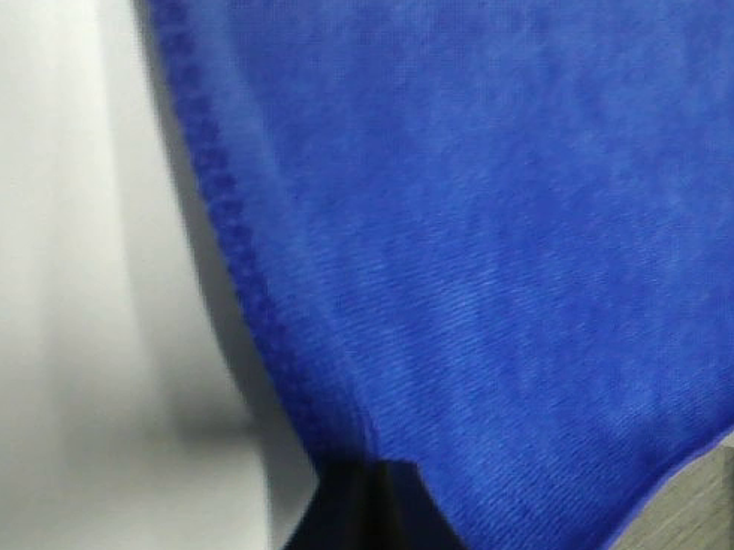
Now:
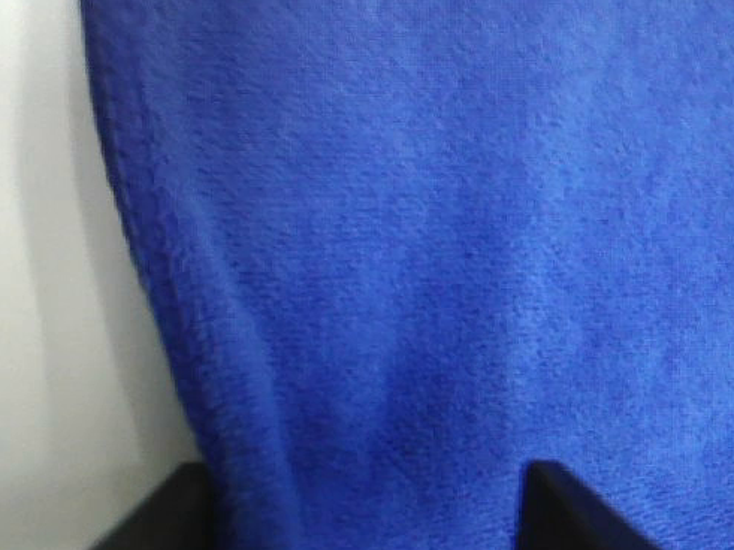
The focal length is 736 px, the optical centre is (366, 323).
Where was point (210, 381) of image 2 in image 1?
moved
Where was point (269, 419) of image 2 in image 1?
moved
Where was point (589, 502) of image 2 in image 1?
on the gripper
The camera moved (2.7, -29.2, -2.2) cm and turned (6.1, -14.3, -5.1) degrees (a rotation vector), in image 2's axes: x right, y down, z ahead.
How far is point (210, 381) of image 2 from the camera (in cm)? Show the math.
In image 1: it moved, so can't triangulate
Depth by eye ~ 10.6 cm
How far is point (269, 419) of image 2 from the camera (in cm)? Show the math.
In image 1: it moved, so can't triangulate
Depth by eye ~ 11.2 cm
